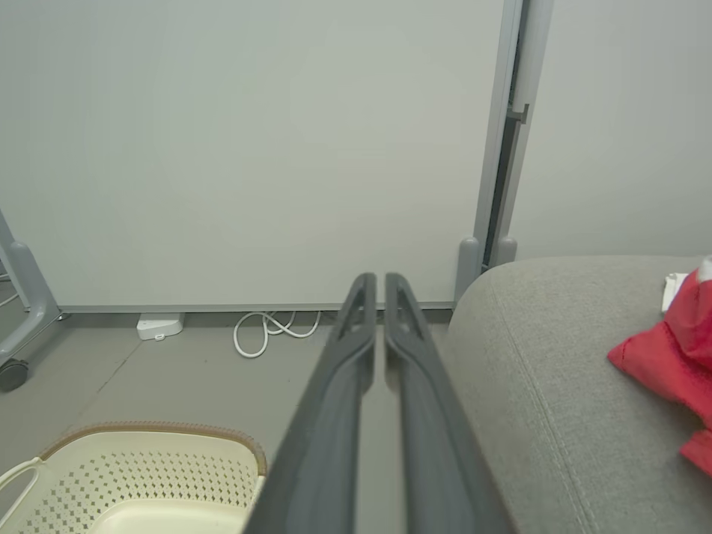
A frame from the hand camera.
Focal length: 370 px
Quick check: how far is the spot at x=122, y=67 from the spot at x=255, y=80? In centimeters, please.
approx. 22.0 cm
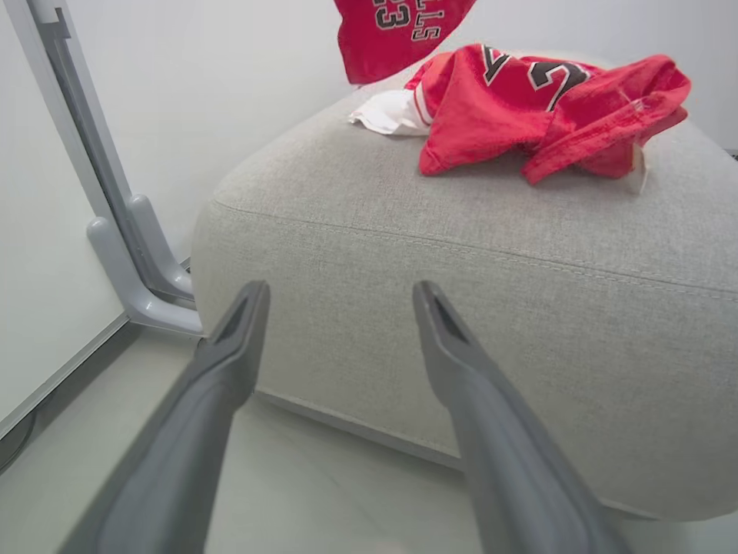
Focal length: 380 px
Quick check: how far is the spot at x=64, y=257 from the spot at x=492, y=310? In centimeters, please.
approx. 54.4 cm
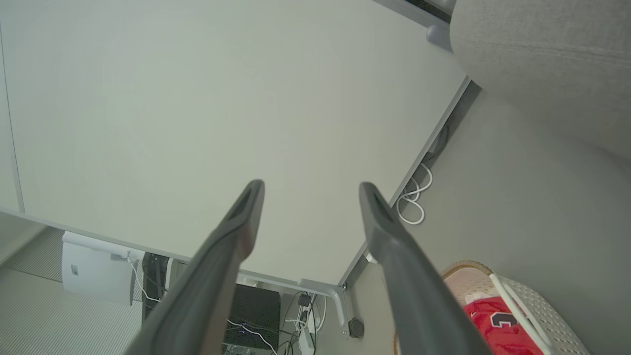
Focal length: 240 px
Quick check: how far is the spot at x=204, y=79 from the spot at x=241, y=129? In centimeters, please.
approx. 15.4 cm
